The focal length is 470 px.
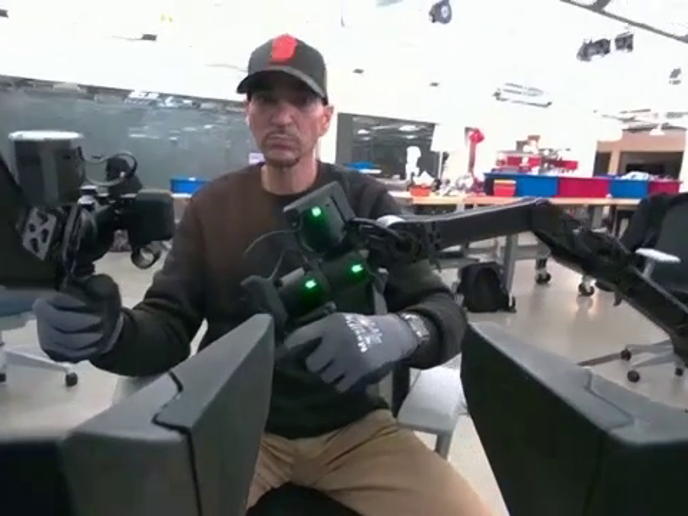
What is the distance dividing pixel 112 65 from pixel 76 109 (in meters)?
0.546

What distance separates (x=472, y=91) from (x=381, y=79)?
101.2cm

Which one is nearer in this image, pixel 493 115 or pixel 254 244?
pixel 254 244

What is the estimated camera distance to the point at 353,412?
0.858m

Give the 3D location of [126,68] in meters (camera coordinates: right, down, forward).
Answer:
(-2.089, -1.827, 4.361)

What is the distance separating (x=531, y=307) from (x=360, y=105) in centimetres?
266.8

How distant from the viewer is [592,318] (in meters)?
4.006

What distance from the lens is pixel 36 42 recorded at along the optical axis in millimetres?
4197

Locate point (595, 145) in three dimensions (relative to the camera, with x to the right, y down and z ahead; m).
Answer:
(2.870, -1.285, 5.371)

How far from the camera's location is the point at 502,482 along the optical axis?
0.087 m

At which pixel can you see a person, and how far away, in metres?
(215,237), 0.810 metres

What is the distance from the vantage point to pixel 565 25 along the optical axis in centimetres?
513.0

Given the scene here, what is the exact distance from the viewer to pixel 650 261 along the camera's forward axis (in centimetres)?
278.0

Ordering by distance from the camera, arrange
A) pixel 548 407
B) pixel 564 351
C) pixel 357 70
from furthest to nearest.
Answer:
pixel 357 70 → pixel 564 351 → pixel 548 407

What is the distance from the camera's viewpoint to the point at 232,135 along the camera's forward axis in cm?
459.0

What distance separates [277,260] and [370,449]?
36.9 centimetres

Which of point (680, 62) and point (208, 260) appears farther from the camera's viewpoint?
point (680, 62)

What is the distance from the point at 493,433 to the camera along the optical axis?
0.089 meters
